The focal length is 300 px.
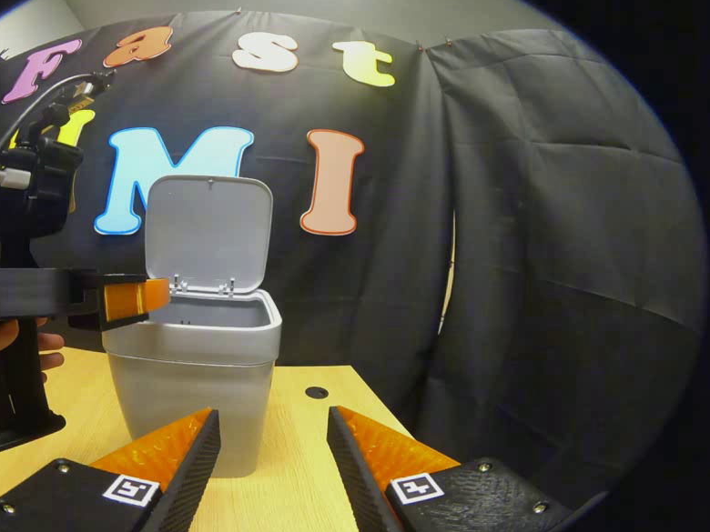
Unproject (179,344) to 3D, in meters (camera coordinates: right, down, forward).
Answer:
(-0.159, 0.082, 0.221)

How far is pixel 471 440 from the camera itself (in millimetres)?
650

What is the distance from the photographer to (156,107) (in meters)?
0.471

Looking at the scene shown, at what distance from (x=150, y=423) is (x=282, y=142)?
0.667 metres

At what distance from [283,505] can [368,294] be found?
62.5 cm

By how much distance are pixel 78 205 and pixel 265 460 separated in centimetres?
71.6

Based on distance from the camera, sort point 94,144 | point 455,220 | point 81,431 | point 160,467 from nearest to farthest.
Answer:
point 160,467
point 81,431
point 94,144
point 455,220

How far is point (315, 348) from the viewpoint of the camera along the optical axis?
29.82 inches

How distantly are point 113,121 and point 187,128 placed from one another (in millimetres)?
205

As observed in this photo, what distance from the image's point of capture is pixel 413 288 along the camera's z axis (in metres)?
0.796

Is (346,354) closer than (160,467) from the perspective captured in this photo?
No

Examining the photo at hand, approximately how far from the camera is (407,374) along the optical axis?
832 mm

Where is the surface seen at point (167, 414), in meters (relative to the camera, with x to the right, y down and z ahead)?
(-0.194, 0.185, 0.225)

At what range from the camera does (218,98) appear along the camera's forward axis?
534 millimetres

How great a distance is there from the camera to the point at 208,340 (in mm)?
231

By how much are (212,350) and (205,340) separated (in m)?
0.013

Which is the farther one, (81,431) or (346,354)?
(346,354)

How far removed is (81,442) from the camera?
0.198 metres

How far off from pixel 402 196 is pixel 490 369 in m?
0.568

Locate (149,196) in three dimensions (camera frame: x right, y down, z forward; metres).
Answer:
(-0.281, -0.122, 0.325)

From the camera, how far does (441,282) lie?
790 mm

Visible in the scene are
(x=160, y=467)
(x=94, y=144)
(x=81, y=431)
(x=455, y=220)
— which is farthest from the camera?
(x=455, y=220)
